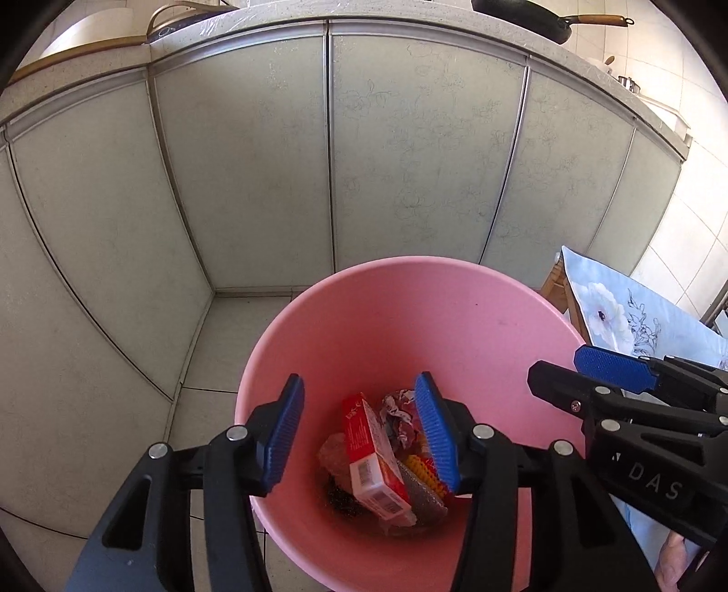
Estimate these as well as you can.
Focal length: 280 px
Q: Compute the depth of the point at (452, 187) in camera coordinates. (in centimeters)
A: 56.6 cm
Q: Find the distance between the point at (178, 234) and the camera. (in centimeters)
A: 56.5 cm
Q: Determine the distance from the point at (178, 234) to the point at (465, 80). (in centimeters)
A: 72.1 cm
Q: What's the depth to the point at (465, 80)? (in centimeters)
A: 38.0 cm
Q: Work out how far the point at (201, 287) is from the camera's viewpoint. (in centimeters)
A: 70.8 cm
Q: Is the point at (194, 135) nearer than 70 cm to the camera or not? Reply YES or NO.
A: YES
